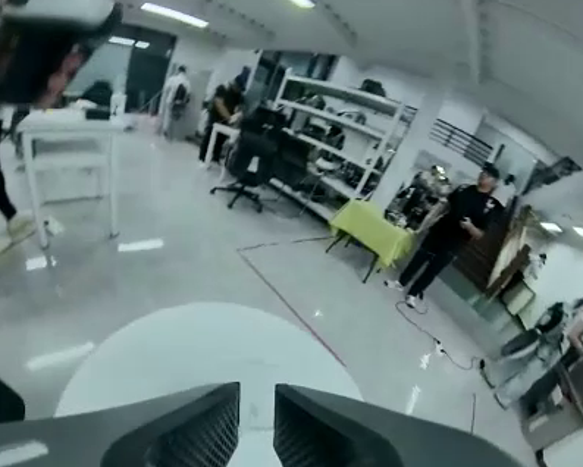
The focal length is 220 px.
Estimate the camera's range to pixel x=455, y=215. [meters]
2.124 meters
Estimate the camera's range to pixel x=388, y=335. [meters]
1.733 meters
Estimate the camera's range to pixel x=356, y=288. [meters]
2.183 meters
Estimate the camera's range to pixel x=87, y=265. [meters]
1.049 meters
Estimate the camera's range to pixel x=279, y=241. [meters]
2.336 meters
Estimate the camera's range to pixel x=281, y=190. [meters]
3.955 meters
